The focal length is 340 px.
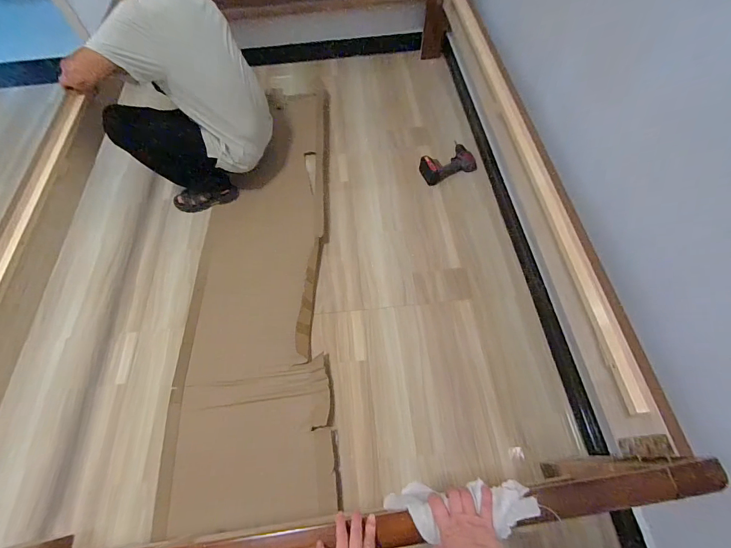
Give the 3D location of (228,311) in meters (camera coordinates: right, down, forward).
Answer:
(-0.509, 0.139, 1.253)

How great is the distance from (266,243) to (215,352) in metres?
0.467

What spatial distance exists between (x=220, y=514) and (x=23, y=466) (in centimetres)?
68.8

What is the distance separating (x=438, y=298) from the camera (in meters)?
1.291

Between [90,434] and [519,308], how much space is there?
154.3 centimetres

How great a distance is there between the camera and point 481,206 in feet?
5.115

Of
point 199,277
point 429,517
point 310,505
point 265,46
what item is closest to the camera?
point 429,517

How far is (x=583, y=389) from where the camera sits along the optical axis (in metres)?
1.042

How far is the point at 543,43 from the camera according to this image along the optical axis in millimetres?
1018

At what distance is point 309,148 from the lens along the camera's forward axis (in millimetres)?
1633

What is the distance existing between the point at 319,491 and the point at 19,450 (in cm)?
99.3

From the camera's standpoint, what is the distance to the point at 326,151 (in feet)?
5.394

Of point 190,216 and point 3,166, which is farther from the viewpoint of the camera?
point 3,166

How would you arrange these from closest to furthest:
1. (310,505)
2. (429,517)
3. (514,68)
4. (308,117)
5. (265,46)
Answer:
(429,517) → (310,505) → (514,68) → (308,117) → (265,46)

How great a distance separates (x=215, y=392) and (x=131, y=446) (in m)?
0.291

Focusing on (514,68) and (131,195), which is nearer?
(514,68)

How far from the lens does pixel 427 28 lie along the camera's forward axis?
2.014 meters

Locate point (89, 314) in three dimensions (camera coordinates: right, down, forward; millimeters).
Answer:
(-1061, 157, 1293)

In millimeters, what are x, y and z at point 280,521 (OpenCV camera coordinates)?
(-231, 673, 923)

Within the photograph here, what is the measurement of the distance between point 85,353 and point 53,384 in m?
0.132

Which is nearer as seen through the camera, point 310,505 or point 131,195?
point 310,505

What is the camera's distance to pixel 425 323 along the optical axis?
124.2 cm

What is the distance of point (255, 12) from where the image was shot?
1.766 meters
